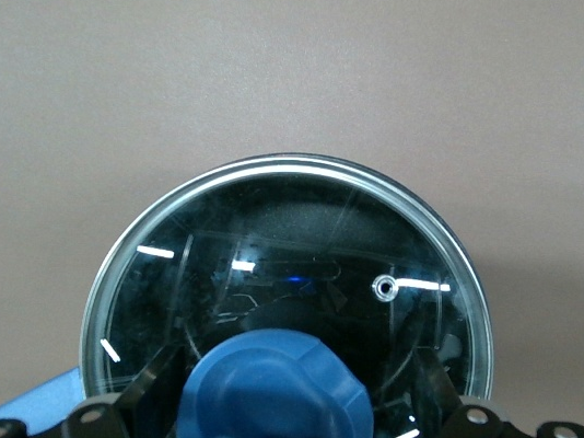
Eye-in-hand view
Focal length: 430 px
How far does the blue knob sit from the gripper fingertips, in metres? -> 0.032 m.
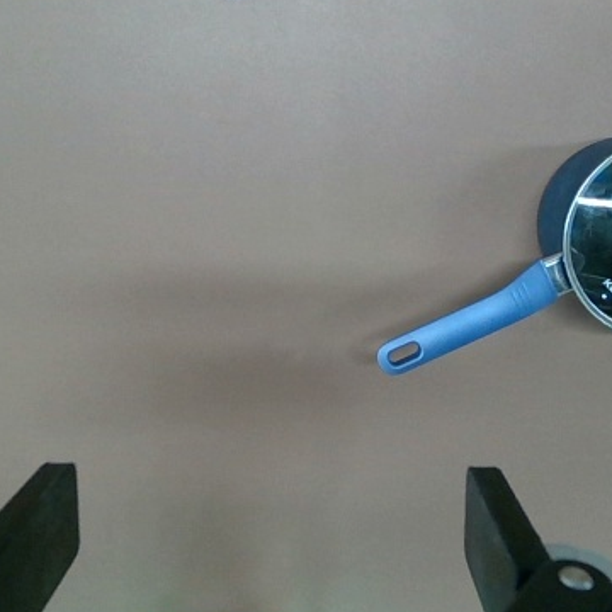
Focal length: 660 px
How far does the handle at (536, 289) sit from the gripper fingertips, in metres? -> 0.427 m.
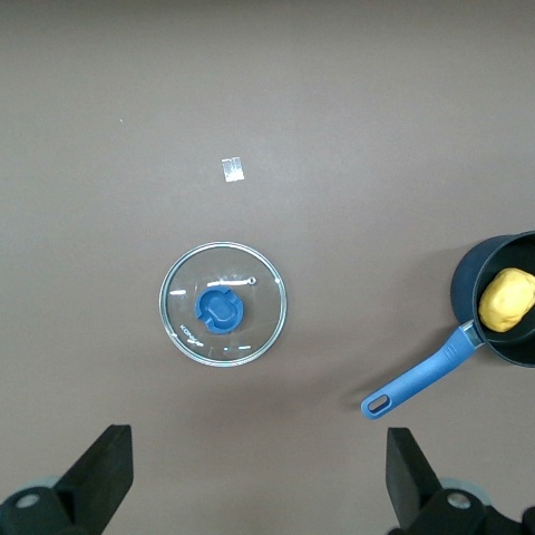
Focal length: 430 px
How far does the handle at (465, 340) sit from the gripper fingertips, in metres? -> 0.428 m.
